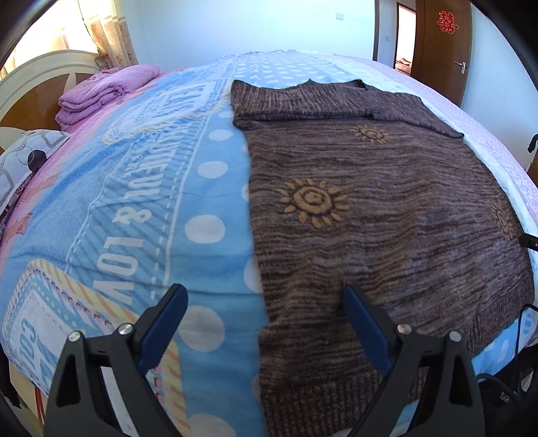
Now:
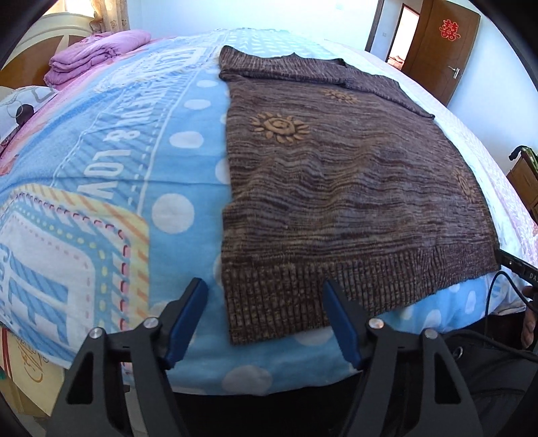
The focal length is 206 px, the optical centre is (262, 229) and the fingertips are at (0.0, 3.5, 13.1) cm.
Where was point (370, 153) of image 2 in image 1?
[417, 224]
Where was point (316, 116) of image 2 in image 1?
[352, 174]
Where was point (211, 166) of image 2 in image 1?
[238, 269]
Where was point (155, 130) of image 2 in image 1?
[168, 214]
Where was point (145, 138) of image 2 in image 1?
[158, 224]
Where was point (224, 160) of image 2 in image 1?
[252, 260]
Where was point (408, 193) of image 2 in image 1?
[454, 263]
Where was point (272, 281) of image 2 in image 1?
[312, 399]
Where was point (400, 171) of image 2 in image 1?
[447, 238]
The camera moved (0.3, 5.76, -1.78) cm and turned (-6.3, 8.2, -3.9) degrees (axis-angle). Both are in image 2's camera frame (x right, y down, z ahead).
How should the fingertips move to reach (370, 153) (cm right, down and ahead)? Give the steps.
Match in image 1: (417, 224)
Lens distortion: too large to triangulate
Estimated depth ≈ 16.7 cm
Right of the camera ≈ 10.3 cm
Down from the camera ≈ -7.2 cm
Offset = (right, down, depth) - fingertips = (10.3, -7.2, 16.7) - (0.0, 3.5, 13.1) = (10.3, -10.7, 3.6) cm
Between the fingers? no
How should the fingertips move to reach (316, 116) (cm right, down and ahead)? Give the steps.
Match in image 1: (352, 174)
Lens distortion: too large to triangulate
Estimated depth ≈ 19.4 cm
Right of the camera ≈ 5.8 cm
Down from the camera ≈ -12.2 cm
Offset = (right, down, depth) - fingertips = (5.8, -12.2, 19.4) - (0.0, 3.5, 13.1) = (5.8, -15.7, 6.3) cm
Between the fingers? no
